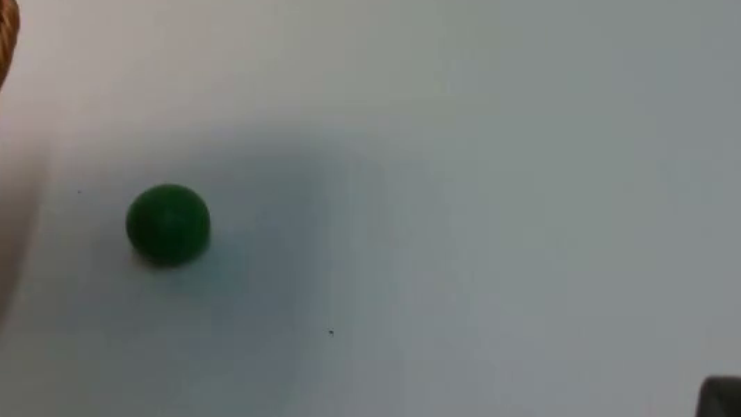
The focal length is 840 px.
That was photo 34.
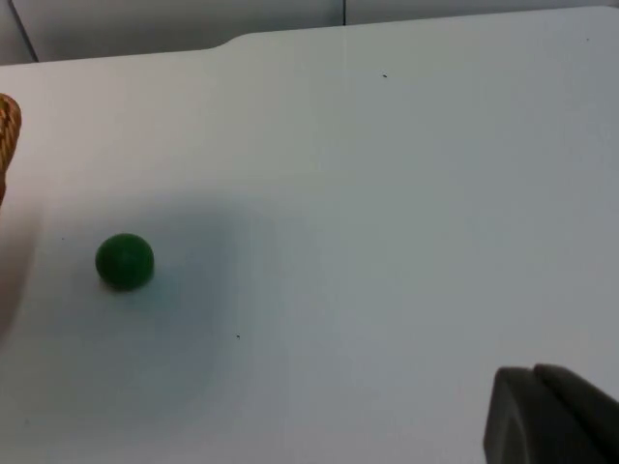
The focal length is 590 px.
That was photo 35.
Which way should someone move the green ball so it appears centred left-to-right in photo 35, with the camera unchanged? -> right
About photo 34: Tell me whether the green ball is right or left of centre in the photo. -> left
